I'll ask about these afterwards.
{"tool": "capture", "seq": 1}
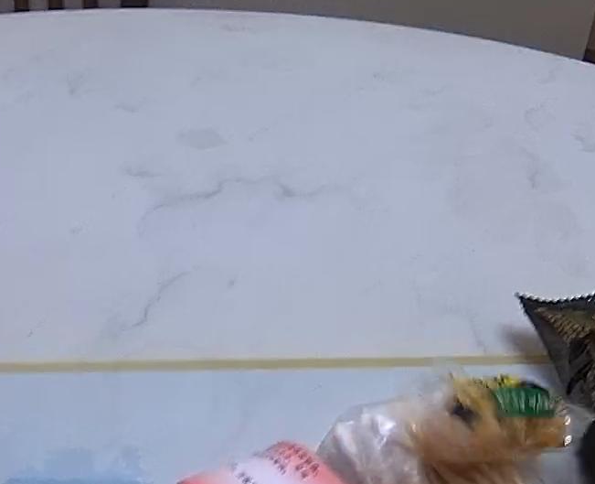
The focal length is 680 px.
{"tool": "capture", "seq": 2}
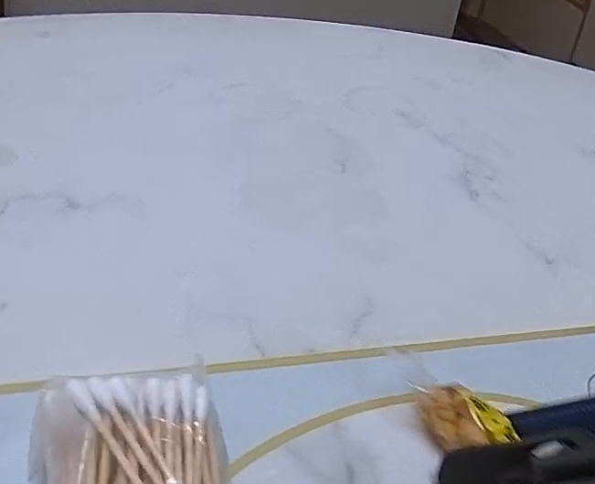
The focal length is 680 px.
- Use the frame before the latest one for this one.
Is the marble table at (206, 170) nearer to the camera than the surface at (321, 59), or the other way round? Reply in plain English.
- Should be the marble table at (206, 170).
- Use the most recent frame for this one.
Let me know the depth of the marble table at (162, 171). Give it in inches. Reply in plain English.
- Approximately 11.4 inches.
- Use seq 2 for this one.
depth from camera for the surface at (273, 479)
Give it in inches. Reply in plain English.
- I'd say 7.2 inches.
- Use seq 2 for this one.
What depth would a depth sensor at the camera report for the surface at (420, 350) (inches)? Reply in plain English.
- Roughly 9.3 inches from the viewpoint.
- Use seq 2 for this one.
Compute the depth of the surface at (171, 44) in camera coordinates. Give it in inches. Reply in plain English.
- It's roughly 15.7 inches from the lens.
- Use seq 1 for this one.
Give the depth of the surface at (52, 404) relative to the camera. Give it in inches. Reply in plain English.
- The camera is 7.0 inches from the surface at (52, 404).
